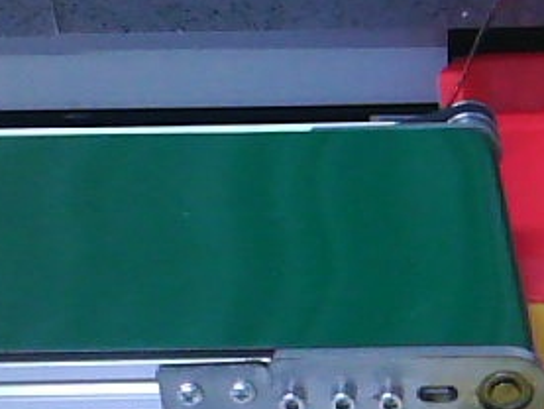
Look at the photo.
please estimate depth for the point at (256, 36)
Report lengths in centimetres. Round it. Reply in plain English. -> Measured from the camera, the point at (256, 36) is 57 centimetres away.
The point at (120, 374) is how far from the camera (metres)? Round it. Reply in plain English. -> Looking through the camera, the point at (120, 374) is about 0.29 metres away.
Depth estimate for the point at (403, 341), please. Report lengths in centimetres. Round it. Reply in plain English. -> The range from the camera to the point at (403, 341) is 28 centimetres.
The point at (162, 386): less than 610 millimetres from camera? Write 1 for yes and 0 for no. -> 1
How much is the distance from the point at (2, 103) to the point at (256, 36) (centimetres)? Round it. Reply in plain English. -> Taking depth into account, the point at (2, 103) and the point at (256, 36) are 17 centimetres apart.
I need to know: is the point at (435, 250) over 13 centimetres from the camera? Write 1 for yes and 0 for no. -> 1
